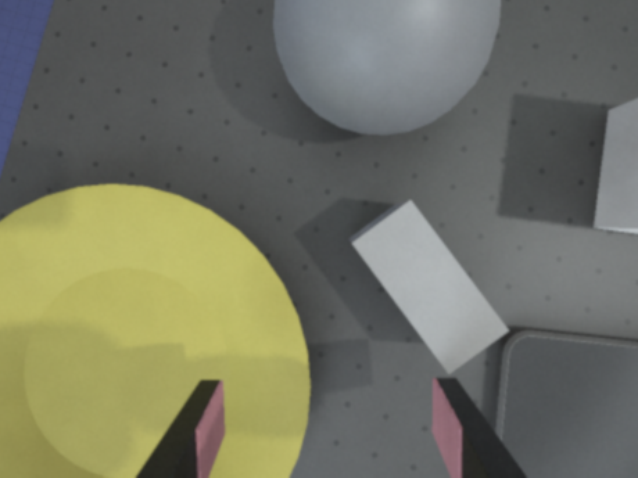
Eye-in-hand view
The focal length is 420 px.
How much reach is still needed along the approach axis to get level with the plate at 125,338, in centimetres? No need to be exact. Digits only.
4
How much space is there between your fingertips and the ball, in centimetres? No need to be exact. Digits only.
11
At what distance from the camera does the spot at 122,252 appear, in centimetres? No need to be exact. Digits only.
17
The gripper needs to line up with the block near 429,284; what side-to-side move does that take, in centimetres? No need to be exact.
right by 3
